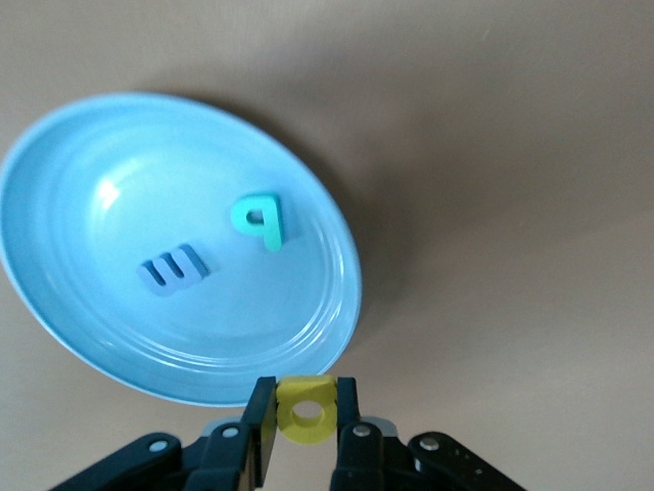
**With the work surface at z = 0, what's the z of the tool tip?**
3.3 in

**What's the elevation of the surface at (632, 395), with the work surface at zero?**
0.0 in

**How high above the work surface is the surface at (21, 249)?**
0.8 in

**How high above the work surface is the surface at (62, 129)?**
0.8 in

